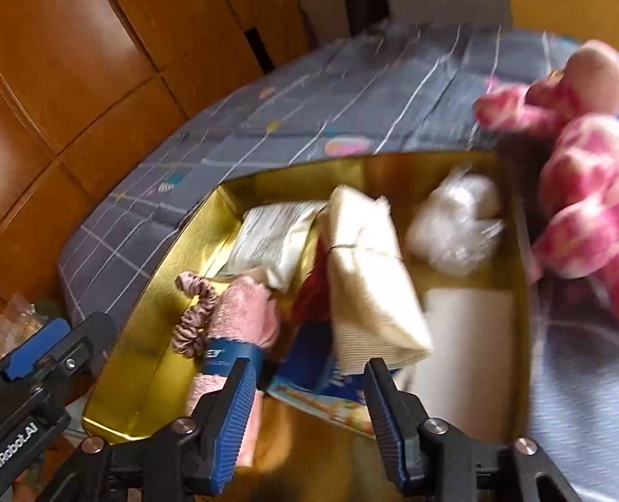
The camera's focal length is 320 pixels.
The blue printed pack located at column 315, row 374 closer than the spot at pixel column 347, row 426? no
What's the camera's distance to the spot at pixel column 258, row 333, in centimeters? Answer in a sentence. The distance from the camera to the spot at pixel column 258, row 333 is 19.7 centimeters.
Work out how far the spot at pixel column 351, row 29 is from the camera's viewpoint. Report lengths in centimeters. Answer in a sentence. In camera coordinates, the spot at pixel column 351, row 29 has a depth of 91.0 centimeters.
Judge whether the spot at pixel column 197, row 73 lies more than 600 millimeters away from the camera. yes
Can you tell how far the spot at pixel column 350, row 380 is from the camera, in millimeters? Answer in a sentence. The spot at pixel column 350, row 380 lies at roughly 152 millimeters from the camera.
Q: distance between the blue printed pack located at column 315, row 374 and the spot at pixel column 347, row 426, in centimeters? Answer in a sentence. A straight line from the blue printed pack located at column 315, row 374 to the spot at pixel column 347, row 426 would be 3.5 centimeters long.
